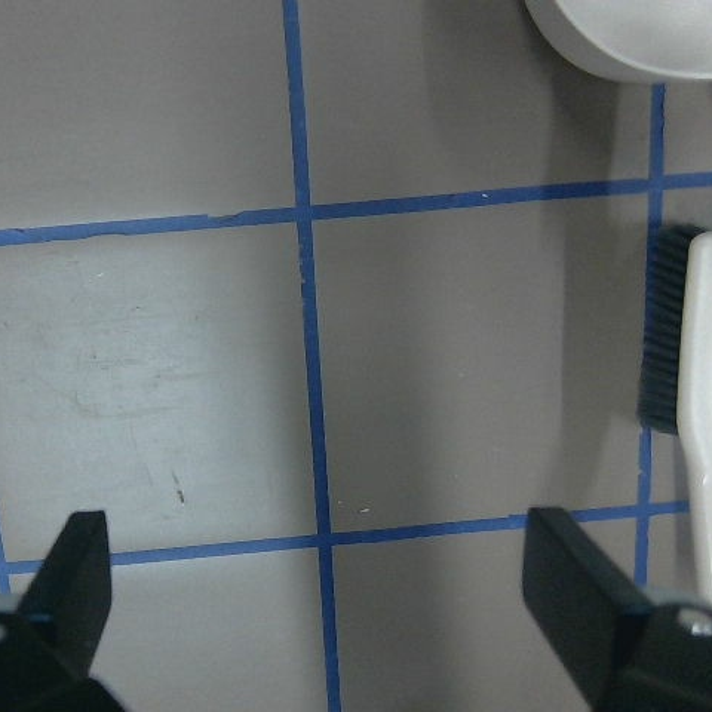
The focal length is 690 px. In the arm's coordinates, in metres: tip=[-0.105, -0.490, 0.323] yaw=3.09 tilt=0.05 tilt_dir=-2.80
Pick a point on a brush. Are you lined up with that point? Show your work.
Brush: at (686, 364)
Spot straight below the gripper: (271, 323)
Gap right in the picture ≈ 0.264 m
Gap up in the picture ≈ -0.025 m
Picture right, in the arm's axes = (cos(yaw), sin(yaw)) = (cos(3.09), sin(3.09)) = (-0.999, 0.052)
Picture up, in the arm's axes = (-sin(yaw), cos(yaw)) = (-0.052, -0.999)
Move = gap right × picture right + gap up × picture up = 0.264 × (-0.999, 0.052) + (-0.025) × (-0.052, -0.999) = (-0.262, 0.039) m
Target = tip + move = (-0.105, -0.490) + (-0.262, 0.039) = (-0.367, -0.451) m
Distance to move = √((-0.262)² + 0.039²) = 0.265 m
Lined up (within 0.02 m)? 0.265 ≥ 0.02, so no
